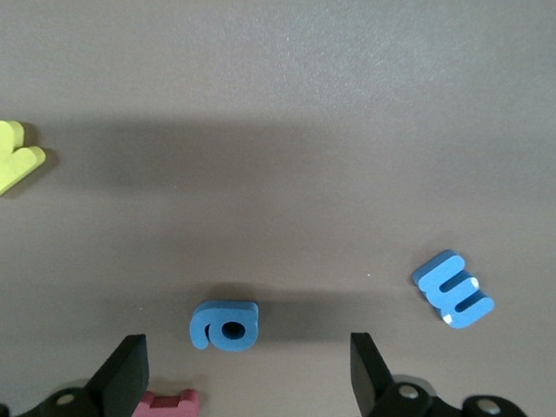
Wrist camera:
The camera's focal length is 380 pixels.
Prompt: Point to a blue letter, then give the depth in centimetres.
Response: [224, 324], 18.6 centimetres

